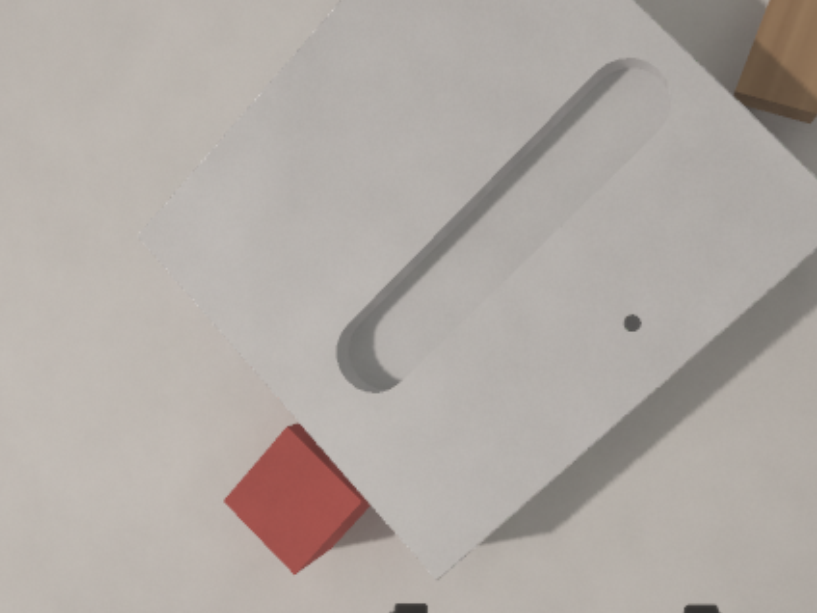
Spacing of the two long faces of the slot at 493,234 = 23 mm
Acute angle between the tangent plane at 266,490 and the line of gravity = 90 degrees
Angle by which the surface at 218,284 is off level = 0 degrees
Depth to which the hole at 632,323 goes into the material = 7 mm
